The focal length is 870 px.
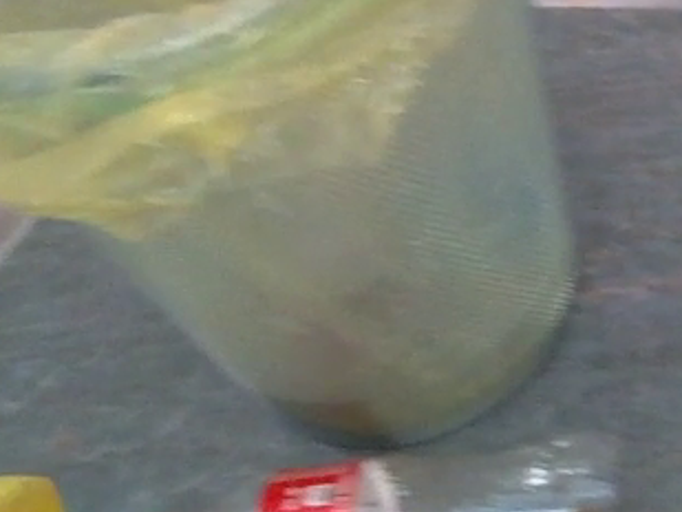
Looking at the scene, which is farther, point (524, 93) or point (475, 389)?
point (475, 389)

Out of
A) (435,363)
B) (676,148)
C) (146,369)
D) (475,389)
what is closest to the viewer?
(435,363)

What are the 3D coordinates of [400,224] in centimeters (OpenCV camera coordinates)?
(2.3, -1.2, 33.3)

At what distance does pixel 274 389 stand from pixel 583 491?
16.2 cm

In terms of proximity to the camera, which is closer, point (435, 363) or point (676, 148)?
point (435, 363)

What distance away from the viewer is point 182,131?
25.8 cm

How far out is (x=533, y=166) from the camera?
0.38 metres

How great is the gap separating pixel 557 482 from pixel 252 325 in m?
0.15

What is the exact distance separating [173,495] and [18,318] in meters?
0.22

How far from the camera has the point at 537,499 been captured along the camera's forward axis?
1.237ft

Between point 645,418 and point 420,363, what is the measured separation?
119 millimetres

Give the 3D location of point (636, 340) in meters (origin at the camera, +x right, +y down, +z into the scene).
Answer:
(0.157, 0.046, 0.445)

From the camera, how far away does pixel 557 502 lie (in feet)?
1.22

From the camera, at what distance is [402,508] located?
0.39 m

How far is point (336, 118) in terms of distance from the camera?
0.28m

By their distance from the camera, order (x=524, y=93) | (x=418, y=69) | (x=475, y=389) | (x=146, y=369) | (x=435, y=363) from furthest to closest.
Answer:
(x=146, y=369) > (x=475, y=389) > (x=435, y=363) > (x=524, y=93) > (x=418, y=69)

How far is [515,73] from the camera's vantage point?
339 millimetres

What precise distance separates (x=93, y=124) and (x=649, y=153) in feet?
1.23

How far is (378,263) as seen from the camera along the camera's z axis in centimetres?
34.7

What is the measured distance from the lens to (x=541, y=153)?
390 mm

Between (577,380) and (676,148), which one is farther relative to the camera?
(676,148)

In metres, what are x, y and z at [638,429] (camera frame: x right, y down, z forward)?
(0.147, 0.086, 0.415)

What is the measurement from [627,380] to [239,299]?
0.673 feet
